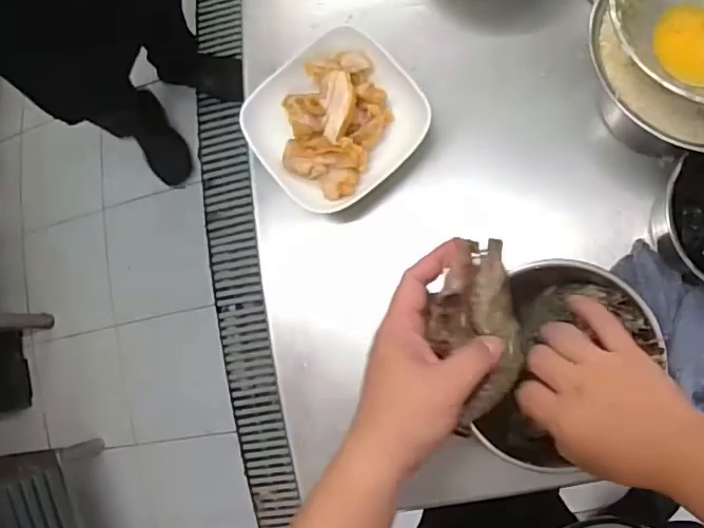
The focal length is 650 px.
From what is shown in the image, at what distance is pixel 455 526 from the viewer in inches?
29.39

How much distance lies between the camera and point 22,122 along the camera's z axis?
1775mm

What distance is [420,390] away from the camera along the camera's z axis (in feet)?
1.348

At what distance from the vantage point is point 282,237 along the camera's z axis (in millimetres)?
629

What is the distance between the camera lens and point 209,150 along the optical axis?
1604 mm

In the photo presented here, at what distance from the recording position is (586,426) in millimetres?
414

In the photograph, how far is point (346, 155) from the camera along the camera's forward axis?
0.581m

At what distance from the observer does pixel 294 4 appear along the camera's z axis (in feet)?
2.147

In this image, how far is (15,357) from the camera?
1.641 m
